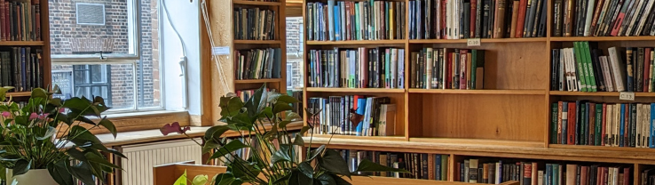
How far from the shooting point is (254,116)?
2.04 meters

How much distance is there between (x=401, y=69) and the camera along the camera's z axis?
525 cm

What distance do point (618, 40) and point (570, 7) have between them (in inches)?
11.9

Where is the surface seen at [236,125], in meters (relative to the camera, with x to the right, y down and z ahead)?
(-0.20, 0.07, 2.05)

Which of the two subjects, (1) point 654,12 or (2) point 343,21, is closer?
(1) point 654,12

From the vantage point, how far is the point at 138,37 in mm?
6176

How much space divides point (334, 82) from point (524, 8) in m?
1.26

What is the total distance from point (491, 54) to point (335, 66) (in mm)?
940

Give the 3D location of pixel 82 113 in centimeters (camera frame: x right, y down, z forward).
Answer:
(-67, 6, 252)

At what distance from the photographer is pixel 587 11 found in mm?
4643

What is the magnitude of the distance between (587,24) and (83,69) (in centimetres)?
306

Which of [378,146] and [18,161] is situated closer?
[18,161]

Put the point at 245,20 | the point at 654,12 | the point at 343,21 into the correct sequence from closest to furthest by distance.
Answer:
the point at 654,12 < the point at 343,21 < the point at 245,20

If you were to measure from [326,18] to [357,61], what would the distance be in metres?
0.33

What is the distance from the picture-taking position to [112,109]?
6.01 m

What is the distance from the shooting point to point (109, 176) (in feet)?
17.7

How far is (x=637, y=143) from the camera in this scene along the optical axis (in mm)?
4620

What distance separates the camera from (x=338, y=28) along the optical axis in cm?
544

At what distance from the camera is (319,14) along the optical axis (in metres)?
5.49

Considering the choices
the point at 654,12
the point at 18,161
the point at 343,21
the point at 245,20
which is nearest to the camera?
the point at 18,161

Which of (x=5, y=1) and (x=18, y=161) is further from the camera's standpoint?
(x=5, y=1)

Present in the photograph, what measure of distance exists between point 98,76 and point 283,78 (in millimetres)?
1475

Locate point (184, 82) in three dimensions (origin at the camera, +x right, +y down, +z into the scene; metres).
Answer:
(-1.00, -0.07, 6.45)
